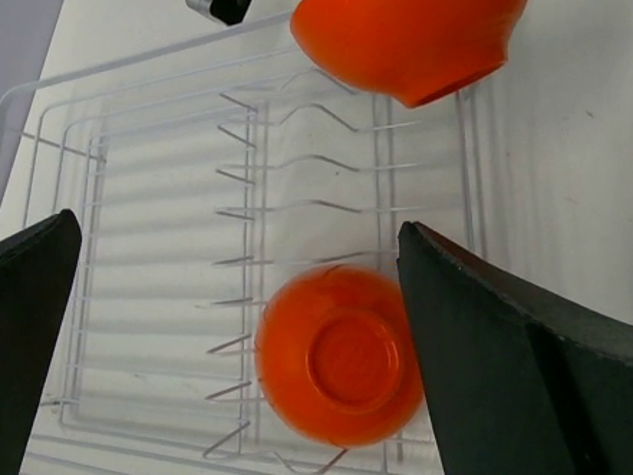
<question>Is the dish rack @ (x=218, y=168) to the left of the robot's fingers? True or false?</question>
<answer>true</answer>
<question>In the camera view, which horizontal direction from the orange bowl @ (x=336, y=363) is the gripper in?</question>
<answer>left</answer>
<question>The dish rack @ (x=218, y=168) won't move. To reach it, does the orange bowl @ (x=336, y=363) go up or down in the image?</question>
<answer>up</answer>
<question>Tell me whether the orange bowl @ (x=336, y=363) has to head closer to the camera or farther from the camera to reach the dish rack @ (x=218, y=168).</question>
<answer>farther</answer>
